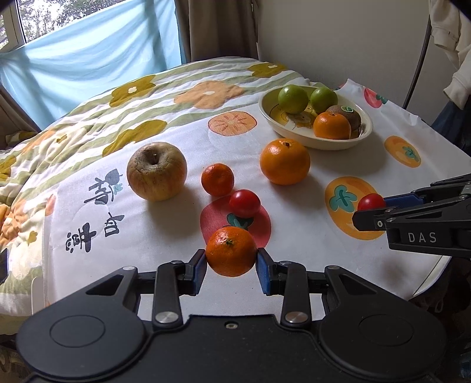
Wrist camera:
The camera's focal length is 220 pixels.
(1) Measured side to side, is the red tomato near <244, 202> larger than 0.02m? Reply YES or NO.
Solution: YES
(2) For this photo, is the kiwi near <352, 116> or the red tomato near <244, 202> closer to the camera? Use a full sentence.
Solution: Between the kiwi near <352, 116> and the red tomato near <244, 202>, the lens is nearest to the red tomato.
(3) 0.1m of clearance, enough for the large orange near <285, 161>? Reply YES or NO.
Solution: YES
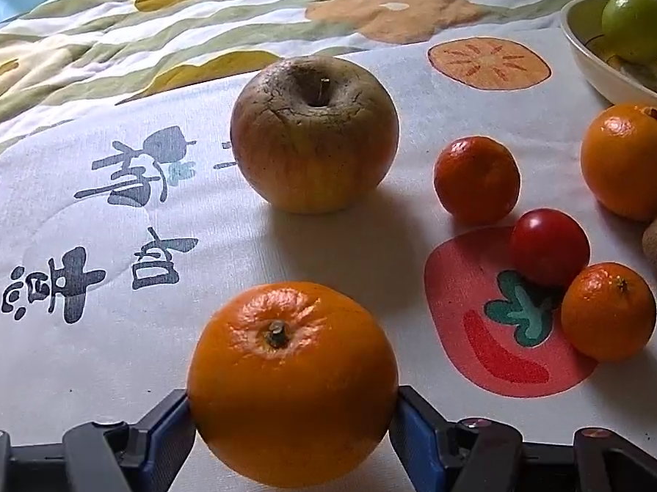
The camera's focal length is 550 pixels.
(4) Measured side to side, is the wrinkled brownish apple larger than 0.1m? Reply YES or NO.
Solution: NO
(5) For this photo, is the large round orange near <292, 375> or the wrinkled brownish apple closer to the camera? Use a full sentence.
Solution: Between the large round orange near <292, 375> and the wrinkled brownish apple, the lens is nearest to the large round orange.
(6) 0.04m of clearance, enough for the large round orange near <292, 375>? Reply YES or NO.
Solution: NO
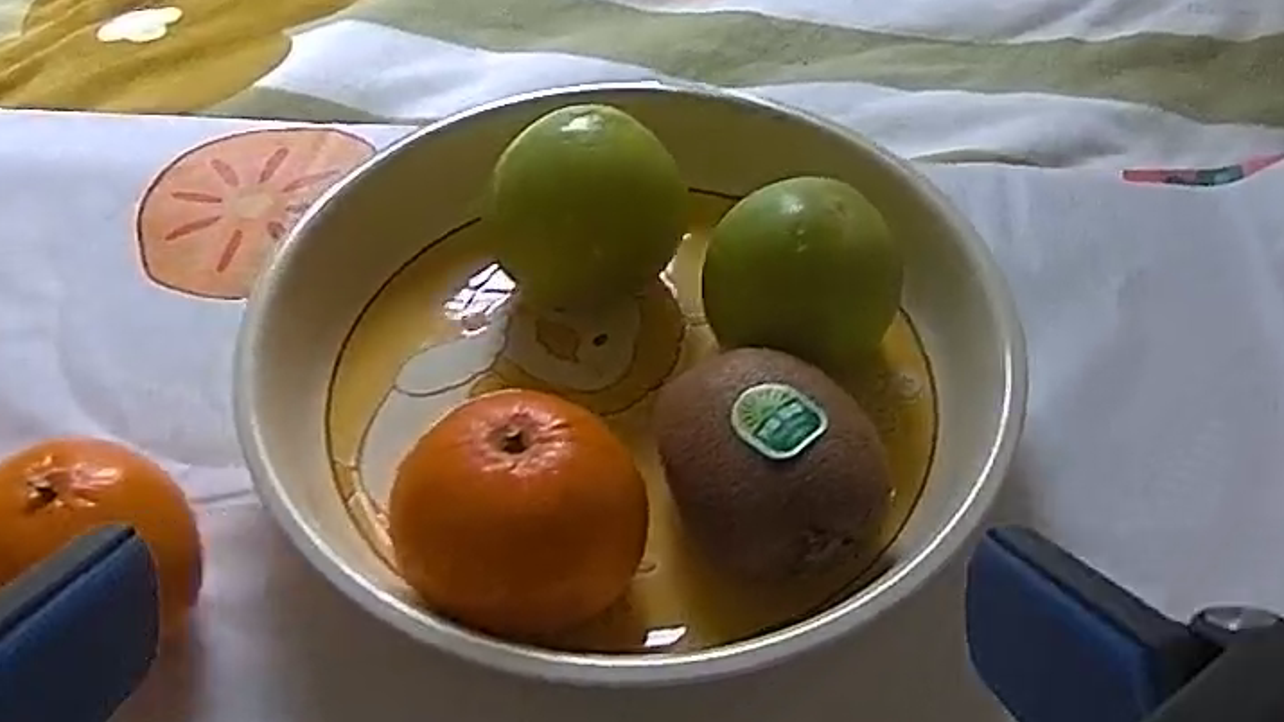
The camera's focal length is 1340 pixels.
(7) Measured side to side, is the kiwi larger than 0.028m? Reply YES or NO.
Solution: YES
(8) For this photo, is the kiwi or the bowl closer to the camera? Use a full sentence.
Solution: Between the kiwi and the bowl, the lens is nearest to the kiwi.
